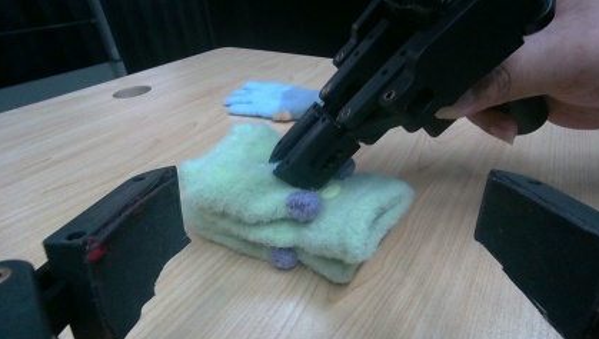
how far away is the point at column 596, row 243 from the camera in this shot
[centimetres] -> 6.0cm
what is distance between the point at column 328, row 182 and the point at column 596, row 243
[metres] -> 0.105m
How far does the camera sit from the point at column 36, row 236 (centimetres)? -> 19.0cm
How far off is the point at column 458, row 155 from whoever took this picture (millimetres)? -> 243mm
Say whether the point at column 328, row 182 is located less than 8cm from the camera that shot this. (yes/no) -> no
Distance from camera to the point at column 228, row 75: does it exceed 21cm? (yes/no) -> yes
